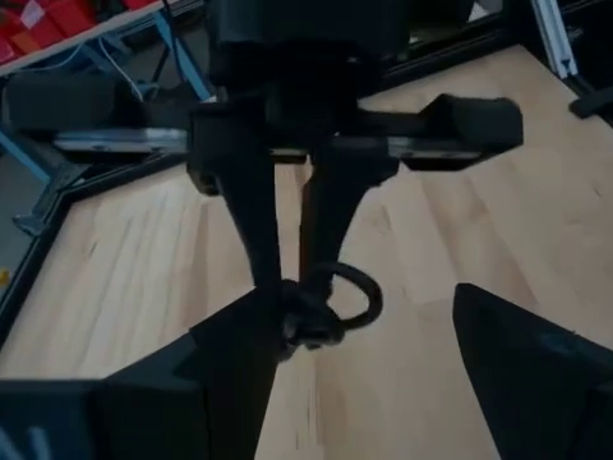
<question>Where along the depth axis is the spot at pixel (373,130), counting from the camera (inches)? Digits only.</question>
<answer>6.3</answer>
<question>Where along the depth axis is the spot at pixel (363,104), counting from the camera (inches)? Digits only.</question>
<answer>23.6</answer>
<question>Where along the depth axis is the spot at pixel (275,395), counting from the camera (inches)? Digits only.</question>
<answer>13.6</answer>
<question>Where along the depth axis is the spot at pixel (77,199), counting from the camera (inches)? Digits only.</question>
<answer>28.0</answer>
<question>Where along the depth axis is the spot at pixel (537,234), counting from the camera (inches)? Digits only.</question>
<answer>13.9</answer>
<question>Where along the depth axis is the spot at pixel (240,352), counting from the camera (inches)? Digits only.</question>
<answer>2.8</answer>
